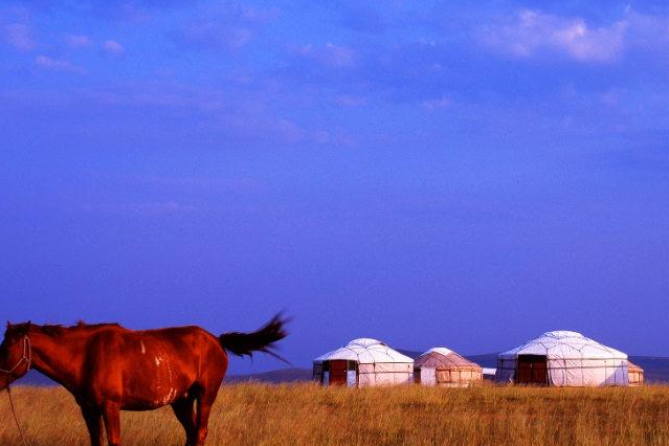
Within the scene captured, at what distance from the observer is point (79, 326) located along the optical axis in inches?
362

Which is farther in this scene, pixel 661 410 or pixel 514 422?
pixel 661 410

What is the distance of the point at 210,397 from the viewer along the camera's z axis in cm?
989

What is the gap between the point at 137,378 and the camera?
9.10m

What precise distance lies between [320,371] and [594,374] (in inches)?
590

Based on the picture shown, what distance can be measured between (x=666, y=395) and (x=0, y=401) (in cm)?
1770

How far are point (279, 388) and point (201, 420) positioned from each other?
16.5m

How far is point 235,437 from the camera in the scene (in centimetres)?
1212

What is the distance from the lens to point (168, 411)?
16950 millimetres

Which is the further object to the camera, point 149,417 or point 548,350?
point 548,350

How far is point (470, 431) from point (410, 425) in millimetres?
2147

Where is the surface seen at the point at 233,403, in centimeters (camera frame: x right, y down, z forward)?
(-210, 379, 1985)

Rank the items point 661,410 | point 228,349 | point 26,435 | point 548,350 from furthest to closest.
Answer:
point 548,350, point 661,410, point 26,435, point 228,349

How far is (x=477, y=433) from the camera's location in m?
13.4

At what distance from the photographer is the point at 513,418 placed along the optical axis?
1681cm

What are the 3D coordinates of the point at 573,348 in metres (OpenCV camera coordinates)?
(12.17, 6.40, 47.24)

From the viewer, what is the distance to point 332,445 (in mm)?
10979

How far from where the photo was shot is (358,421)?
16411 millimetres

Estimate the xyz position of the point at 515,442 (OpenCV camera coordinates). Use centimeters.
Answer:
(225, 272, 1153)

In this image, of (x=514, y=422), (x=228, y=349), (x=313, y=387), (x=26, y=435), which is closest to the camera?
(x=228, y=349)

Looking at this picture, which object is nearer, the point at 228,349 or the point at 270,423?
the point at 228,349

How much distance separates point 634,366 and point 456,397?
2932cm

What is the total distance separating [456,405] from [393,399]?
2.01 metres
